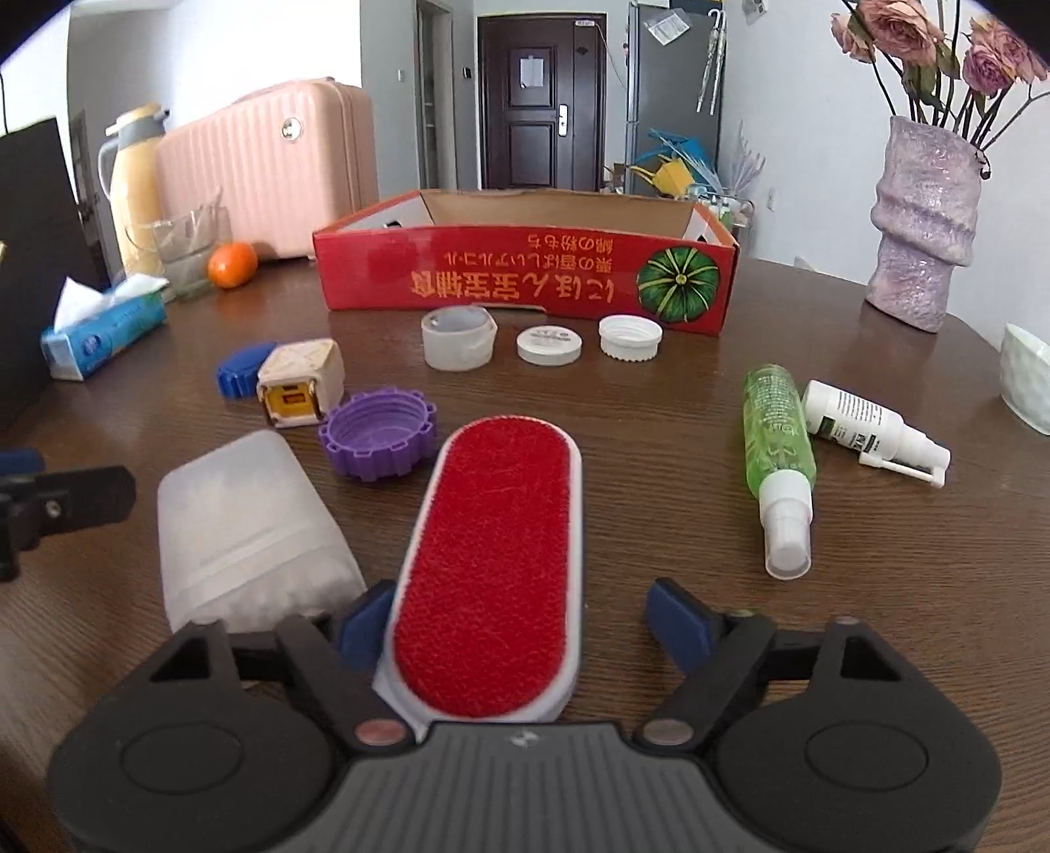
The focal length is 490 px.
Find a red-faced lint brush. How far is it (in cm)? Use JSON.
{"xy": [488, 558], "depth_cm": 13.4}
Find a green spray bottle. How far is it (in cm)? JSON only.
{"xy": [777, 453], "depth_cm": 18.6}
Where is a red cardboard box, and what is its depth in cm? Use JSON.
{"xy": [525, 275], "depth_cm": 33.2}
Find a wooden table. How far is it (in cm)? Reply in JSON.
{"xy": [656, 447], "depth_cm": 23.1}
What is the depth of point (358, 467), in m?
0.20
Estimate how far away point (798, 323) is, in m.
0.37
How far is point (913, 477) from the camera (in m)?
0.21
